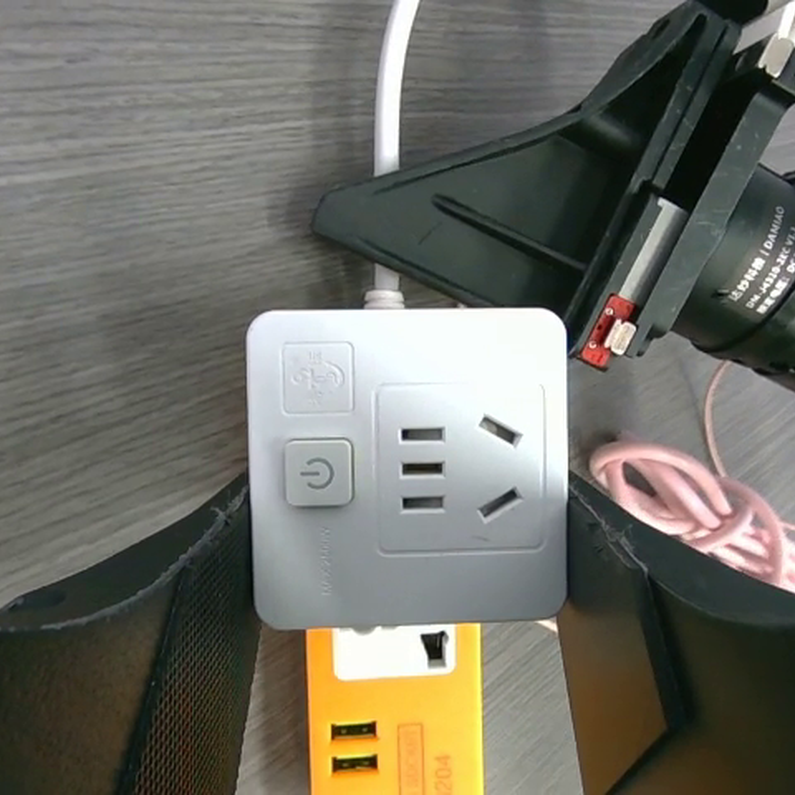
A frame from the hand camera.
the socket seen at <406, 446> real width ... 6 centimeters
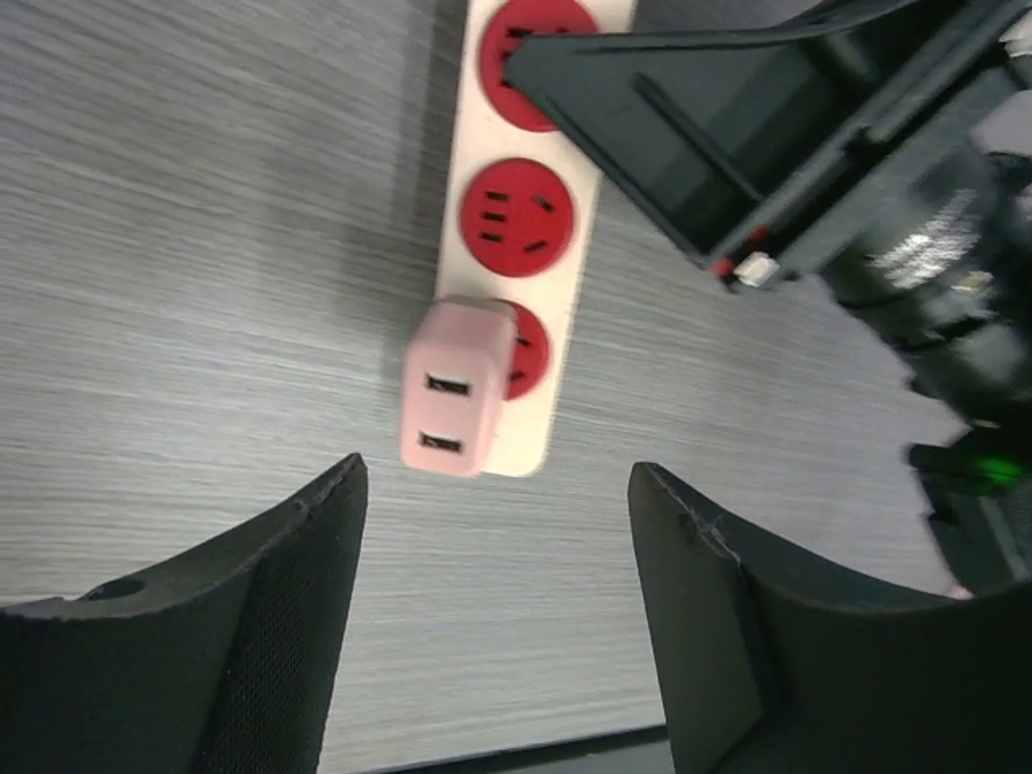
the pink plug real width ... 3 centimeters
